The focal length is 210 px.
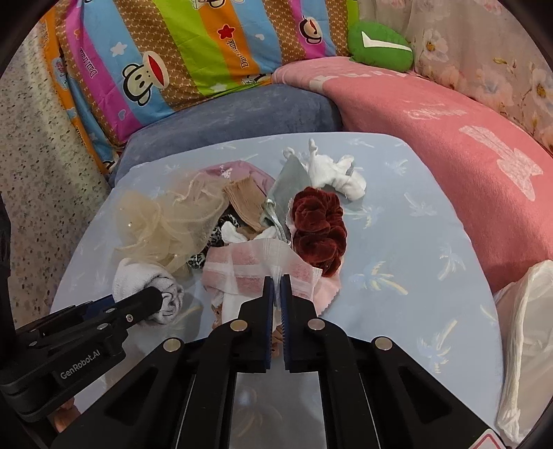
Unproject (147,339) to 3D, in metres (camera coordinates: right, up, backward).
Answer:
(-0.136, -0.112, -0.173)

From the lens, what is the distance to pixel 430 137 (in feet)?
0.969

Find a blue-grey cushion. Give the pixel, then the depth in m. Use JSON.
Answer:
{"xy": [225, 117], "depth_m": 0.562}

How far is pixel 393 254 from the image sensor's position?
197mm

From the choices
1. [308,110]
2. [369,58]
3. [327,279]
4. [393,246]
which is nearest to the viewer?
[327,279]

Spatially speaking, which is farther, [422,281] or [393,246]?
[393,246]

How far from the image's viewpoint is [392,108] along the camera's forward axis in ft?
1.194

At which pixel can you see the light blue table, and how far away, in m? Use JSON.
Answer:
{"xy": [408, 242], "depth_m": 0.203}

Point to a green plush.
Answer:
(380, 45)

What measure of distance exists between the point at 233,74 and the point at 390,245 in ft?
2.878

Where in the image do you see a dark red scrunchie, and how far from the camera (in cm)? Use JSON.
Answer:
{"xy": [318, 225], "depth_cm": 16.8}

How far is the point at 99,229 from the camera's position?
1.026ft

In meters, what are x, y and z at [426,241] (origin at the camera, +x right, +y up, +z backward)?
(0.167, -0.010, -0.199)

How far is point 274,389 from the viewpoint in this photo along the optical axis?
13.7 centimetres

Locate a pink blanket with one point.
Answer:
(449, 121)

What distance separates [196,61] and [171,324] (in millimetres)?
866

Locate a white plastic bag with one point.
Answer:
[529,328]

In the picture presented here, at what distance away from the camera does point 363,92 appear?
43.9 cm

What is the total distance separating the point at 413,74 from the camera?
0.683 metres

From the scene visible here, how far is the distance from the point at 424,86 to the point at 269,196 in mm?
796

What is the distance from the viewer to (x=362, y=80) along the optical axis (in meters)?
0.510

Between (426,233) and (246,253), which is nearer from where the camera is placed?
(246,253)

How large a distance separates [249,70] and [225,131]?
452 mm
